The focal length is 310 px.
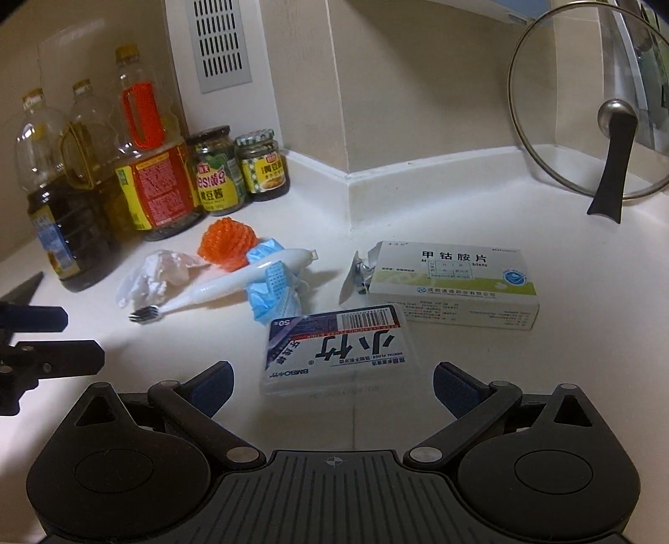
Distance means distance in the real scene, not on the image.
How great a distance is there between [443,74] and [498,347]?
314 millimetres

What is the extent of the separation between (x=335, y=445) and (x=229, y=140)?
15.78 inches

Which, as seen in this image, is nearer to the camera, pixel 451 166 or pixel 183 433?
pixel 183 433

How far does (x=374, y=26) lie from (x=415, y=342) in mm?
304

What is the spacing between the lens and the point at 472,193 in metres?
0.385

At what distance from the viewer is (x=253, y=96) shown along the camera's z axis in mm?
417

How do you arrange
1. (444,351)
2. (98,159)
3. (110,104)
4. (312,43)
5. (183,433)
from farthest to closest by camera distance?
(98,159)
(110,104)
(312,43)
(444,351)
(183,433)

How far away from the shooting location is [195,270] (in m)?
0.315

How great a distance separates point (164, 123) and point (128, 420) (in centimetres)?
41.9

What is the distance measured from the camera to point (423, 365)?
18.6 cm

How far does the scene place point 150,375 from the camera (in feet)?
0.666

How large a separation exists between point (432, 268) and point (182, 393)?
18.8 centimetres

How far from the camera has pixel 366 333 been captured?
0.560ft

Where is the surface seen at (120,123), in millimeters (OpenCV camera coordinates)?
(-282, -223, 304)

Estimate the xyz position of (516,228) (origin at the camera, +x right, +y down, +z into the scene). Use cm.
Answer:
(21.2, -7.0, 30.8)

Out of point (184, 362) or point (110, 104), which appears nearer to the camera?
point (184, 362)

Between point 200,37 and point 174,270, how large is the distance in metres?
0.369

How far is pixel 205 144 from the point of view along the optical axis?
36.7 cm

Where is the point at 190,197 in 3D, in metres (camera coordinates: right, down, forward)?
(-0.201, -0.131, 0.401)

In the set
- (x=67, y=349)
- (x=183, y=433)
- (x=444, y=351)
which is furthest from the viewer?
(x=444, y=351)

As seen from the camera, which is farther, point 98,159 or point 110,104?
point 98,159

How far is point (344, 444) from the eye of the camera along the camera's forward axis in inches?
5.94

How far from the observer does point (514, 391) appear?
0.080 metres
